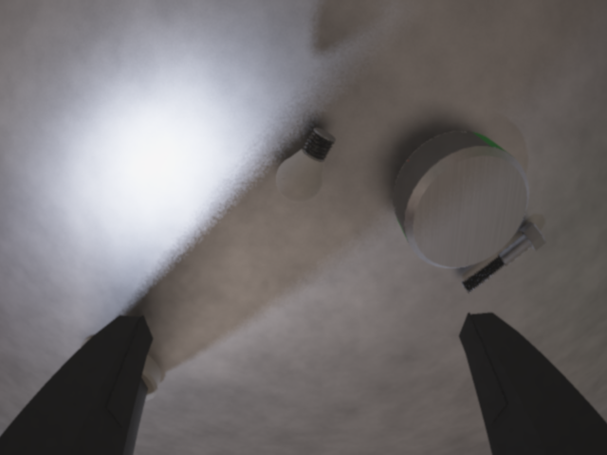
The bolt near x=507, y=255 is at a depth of 0.246m.
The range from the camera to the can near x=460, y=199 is 0.192m.
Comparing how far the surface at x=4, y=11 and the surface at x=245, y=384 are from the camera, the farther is the surface at x=245, y=384.
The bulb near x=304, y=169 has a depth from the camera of 0.192m.
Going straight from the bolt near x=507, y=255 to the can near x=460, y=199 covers 0.093m.
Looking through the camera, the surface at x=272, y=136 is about 0.204m away.
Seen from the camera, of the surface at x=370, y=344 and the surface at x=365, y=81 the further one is the surface at x=370, y=344.
